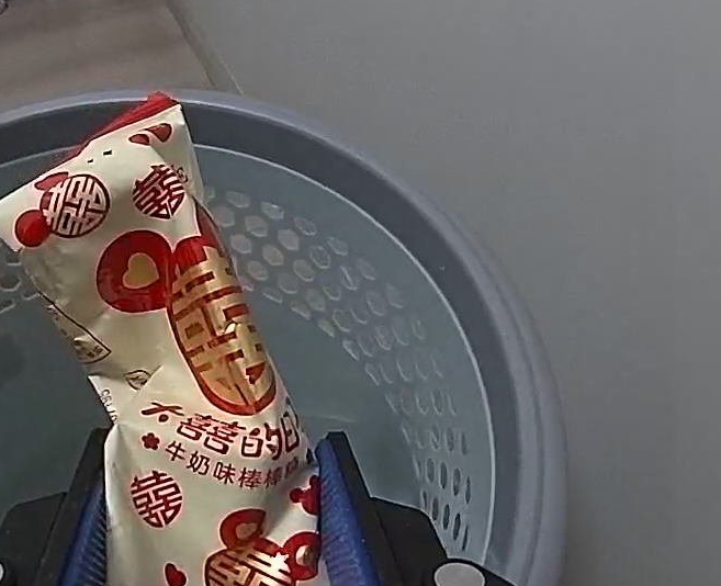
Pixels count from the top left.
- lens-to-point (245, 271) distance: 274 mm
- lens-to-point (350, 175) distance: 212 mm
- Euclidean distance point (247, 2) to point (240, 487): 734 mm
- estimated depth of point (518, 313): 174 mm
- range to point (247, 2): 728 mm
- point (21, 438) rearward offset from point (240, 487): 203 mm
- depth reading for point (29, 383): 294 mm
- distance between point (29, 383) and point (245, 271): 124 mm
